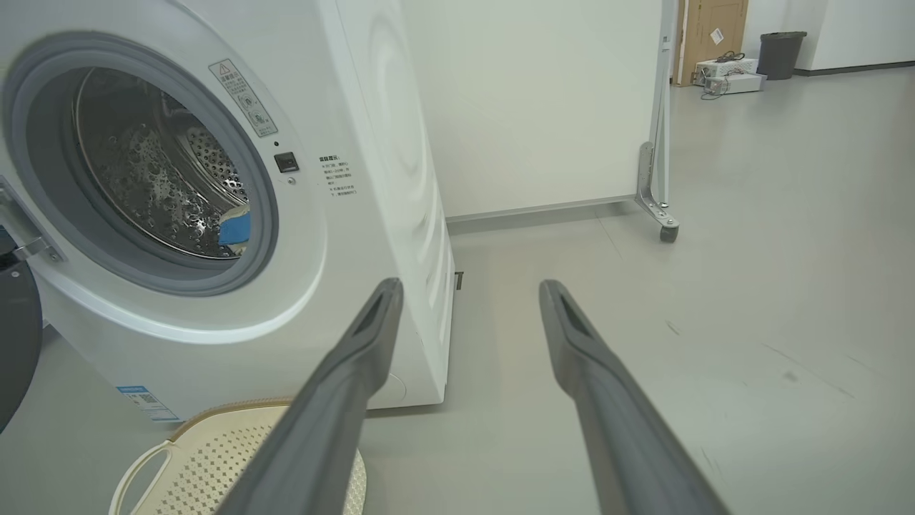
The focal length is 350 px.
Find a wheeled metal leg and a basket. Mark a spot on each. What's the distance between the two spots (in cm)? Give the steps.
Wheeled metal leg: pixel (668, 222), depth ≈ 94.1 cm
Basket: pixel (211, 448), depth ≈ 53.2 cm
Gap in the image plane ≈ 103.6 cm
Depth gap = 94.1 - 53.2 = 40.9 cm
Straight-line distance = sqrt(gap in the image plane^2 + depth gap^2) = sqrt(103.6^2 + 40.9^2) = 111.4 cm
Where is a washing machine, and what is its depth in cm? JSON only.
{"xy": [220, 187], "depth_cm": 68.5}
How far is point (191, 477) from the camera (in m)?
0.502
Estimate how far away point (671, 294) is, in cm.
79.6
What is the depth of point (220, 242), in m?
0.546
